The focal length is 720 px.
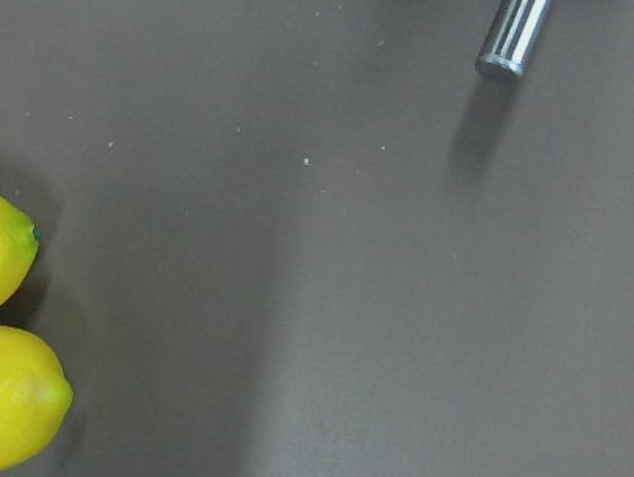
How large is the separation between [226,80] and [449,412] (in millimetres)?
192

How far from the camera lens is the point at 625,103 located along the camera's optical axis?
0.340m

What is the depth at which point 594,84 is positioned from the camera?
340mm

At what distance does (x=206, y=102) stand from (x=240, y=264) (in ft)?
0.267

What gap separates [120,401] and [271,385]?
3.01 inches

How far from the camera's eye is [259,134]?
1.142 ft

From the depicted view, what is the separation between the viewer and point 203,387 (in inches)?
13.95

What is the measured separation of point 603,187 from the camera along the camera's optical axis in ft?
1.121

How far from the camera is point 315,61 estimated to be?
345 mm

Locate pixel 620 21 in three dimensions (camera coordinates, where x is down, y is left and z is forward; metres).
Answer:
(-0.100, -0.139, 0.339)

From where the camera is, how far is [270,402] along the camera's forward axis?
353mm

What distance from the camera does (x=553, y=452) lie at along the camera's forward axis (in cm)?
34.8

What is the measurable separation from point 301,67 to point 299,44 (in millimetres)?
11

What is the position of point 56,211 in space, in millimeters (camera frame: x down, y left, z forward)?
(-14, 131, 354)

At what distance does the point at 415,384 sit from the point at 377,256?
0.208 ft

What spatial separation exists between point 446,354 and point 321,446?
0.245 ft

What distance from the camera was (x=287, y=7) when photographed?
1.132ft

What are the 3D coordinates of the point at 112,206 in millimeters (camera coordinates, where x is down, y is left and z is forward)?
(-16, 102, 353)
